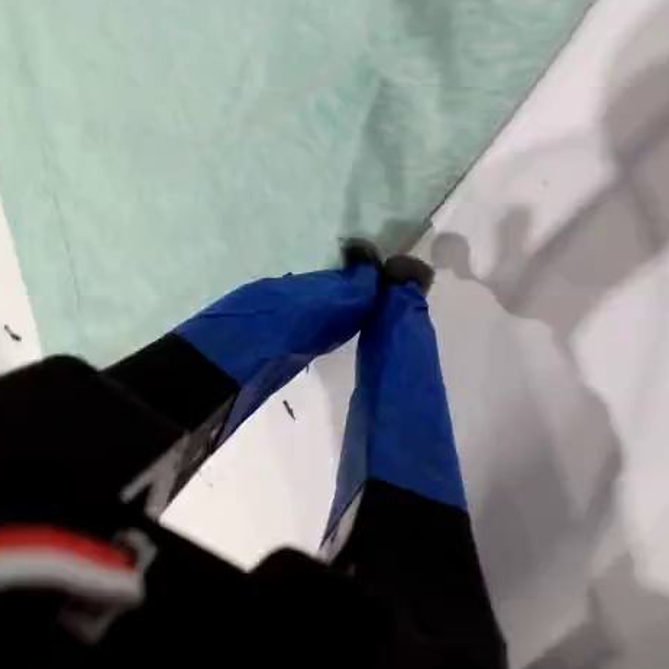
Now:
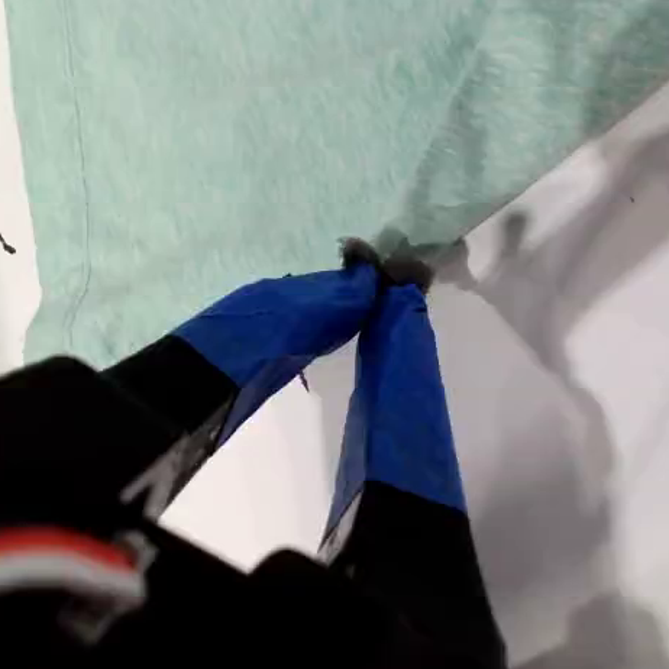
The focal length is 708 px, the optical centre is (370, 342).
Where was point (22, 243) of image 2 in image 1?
[26, 330]
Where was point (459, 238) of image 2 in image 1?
[406, 247]
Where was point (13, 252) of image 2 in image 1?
[19, 339]
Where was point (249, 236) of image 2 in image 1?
[219, 284]
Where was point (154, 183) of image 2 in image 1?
[130, 253]
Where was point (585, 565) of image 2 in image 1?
[586, 551]
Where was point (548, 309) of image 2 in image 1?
[500, 299]
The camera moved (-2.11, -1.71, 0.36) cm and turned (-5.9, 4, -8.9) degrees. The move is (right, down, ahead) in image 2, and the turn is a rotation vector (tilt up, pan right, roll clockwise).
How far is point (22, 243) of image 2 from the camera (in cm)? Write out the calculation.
Same point in image 1: (26, 330)
Lens distortion: small
With the camera's turn undone = (26, 330) rotated by (5.9, -4, 8.9) degrees = (-29, 195)
Parallax in x = -29 - 22 = -51 px
Pixels from centre = -29 - 370 = -399 px
Depth = (focal length * move right - pixels from centre * move ahead) / parallax = (708 * (-2.11) - (-399) * 0.36) / (-51) = (-1493.88 - (-143.64)) / (-51) = -1350.24 / (-51) = 26.5 cm
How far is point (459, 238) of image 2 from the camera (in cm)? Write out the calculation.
Same point in image 1: (406, 247)
Lens distortion: small
With the camera's turn undone = (406, 247) rotated by (5.9, -4, 8.9) degrees = (377, 175)
Parallax in x = 377 - 459 = -82 px
Pixels from centre = 377 - 370 = 7 px
Depth = (focal length * move right - pixels from centre * move ahead) / parallax = (708 * (-2.11) - 7 * 0.36) / (-82) = (-1493.88 - 2.52) / (-82) = -1496.4 / (-82) = 18.2 cm
